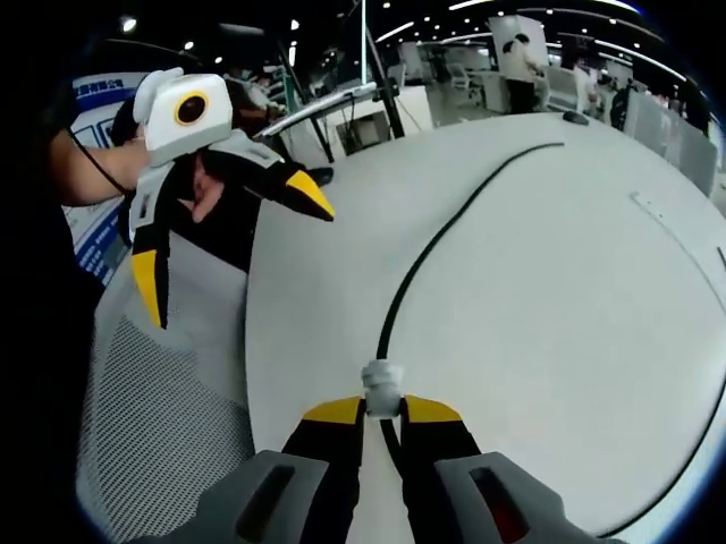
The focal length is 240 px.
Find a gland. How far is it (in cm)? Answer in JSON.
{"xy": [382, 387], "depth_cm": 11.5}
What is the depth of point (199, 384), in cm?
17.7
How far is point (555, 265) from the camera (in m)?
0.179
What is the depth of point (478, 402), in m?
0.134
